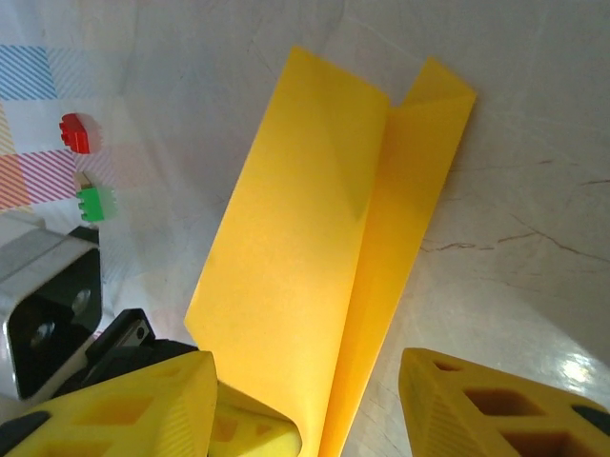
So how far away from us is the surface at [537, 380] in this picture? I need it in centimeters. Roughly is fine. Around 10 centimeters.
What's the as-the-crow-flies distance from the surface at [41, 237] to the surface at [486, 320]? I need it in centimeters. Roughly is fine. Around 15 centimeters, point to point.
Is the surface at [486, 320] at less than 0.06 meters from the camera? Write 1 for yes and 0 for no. 0
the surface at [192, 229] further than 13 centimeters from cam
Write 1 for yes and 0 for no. 1
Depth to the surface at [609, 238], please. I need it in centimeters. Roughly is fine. Its depth is about 8 centimeters.
